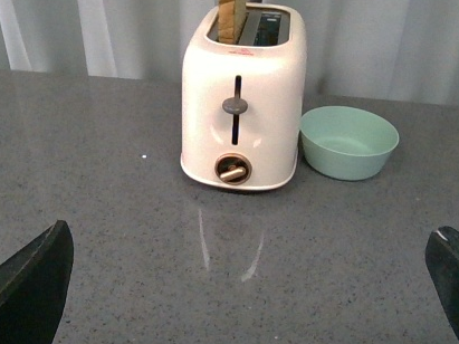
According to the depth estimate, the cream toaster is 42.8 centimetres from the camera.
